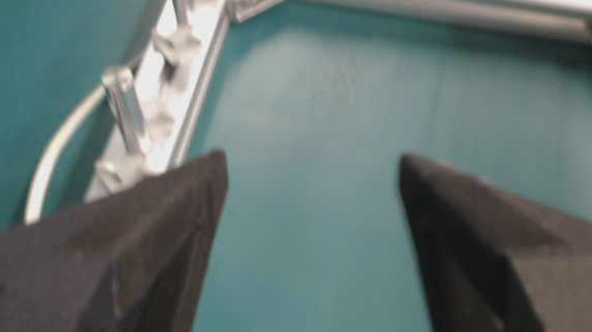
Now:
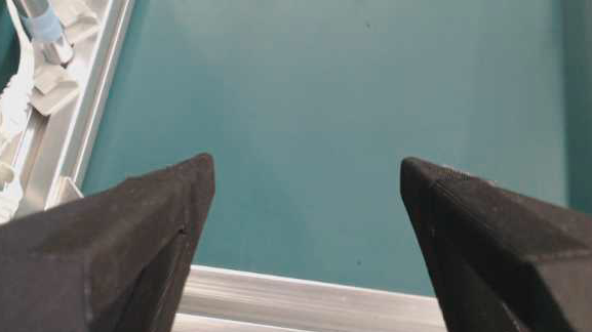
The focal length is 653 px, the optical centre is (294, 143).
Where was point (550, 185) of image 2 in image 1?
out of view
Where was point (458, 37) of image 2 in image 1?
hidden
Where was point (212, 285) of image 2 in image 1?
out of view
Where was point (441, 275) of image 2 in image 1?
on the gripper
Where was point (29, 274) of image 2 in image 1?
on the gripper
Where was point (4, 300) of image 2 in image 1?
on the gripper
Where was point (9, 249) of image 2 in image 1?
on the gripper
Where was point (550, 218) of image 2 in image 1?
on the gripper
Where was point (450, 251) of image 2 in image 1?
on the gripper
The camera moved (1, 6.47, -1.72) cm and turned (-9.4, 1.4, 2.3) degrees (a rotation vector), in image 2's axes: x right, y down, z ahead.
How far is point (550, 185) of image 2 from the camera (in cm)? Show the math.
Match in image 1: out of view, so can't triangulate
Depth by eye ≈ 29.8 cm
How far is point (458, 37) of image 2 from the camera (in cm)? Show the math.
Match in image 1: hidden, so can't triangulate
Depth by eye ≈ 32.9 cm
